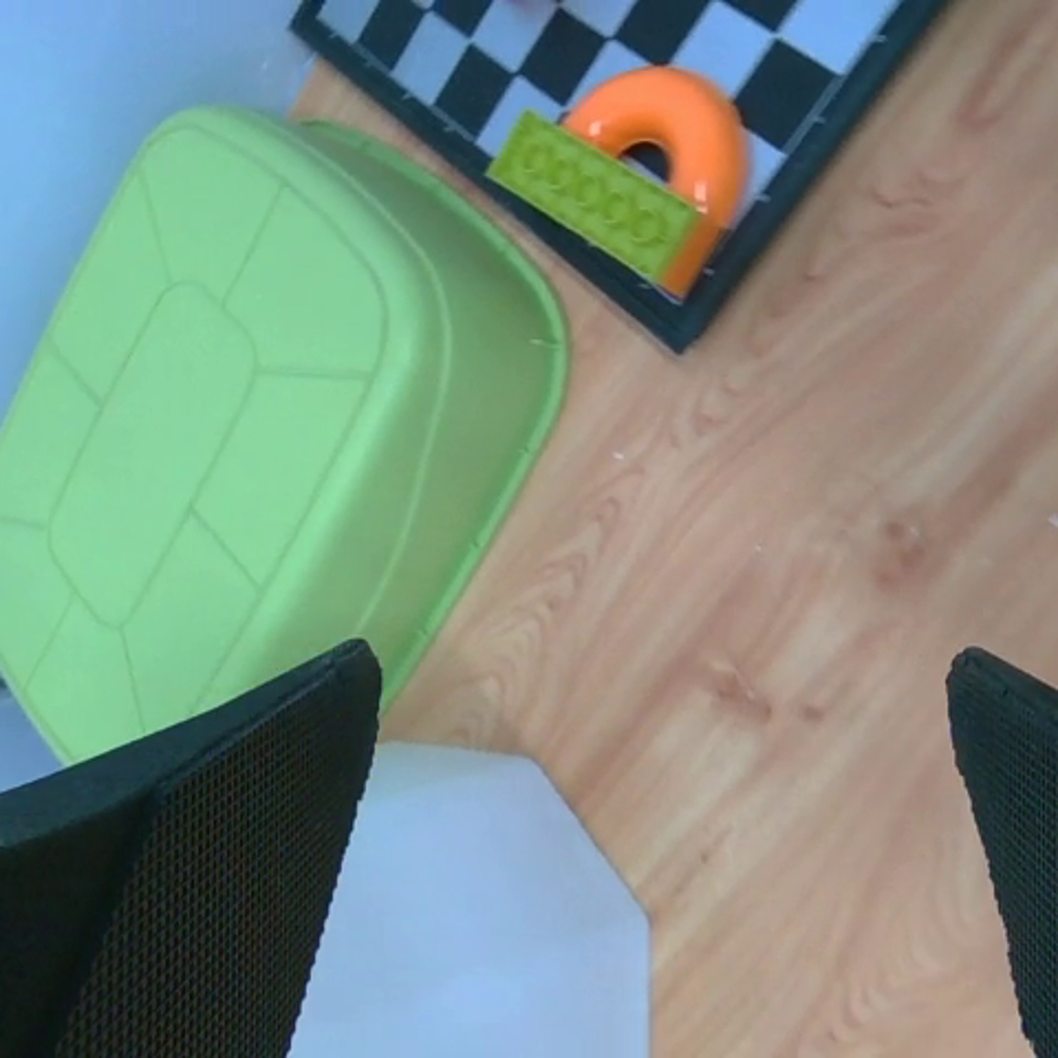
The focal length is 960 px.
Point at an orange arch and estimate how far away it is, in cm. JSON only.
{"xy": [657, 104], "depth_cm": 38.3}
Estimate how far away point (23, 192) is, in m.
0.473
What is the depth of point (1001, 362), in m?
0.349
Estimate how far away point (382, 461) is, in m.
0.393
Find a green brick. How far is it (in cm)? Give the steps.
Pixel: (618, 208)
Opposite edges: (571, 230), (615, 159)
Size in pixels = √((615 - 571)² + (230 - 159)²) = 84 px
Actual size ≈ 3.3 cm
Depth = focal length × actual size / size in pixels = 960 × 3.3 / 84 = 37.7 cm
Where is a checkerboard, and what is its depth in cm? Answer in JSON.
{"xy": [463, 65], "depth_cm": 45.1}
